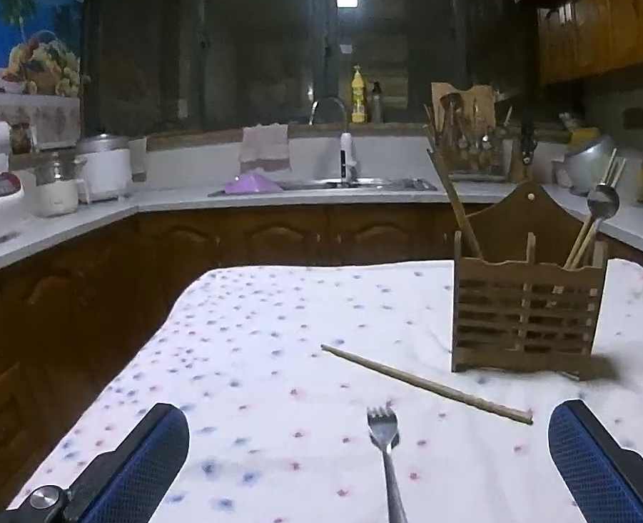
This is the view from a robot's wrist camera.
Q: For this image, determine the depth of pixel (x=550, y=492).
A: ~9.4 in
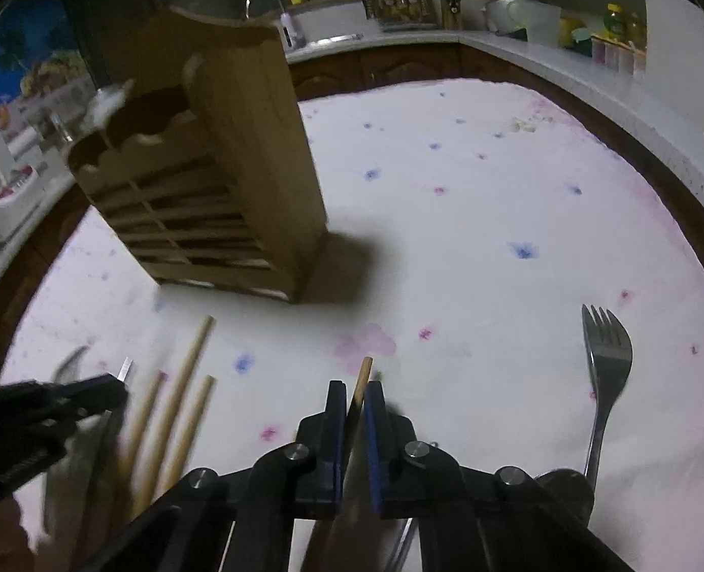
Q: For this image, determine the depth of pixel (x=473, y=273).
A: ~6.5 in
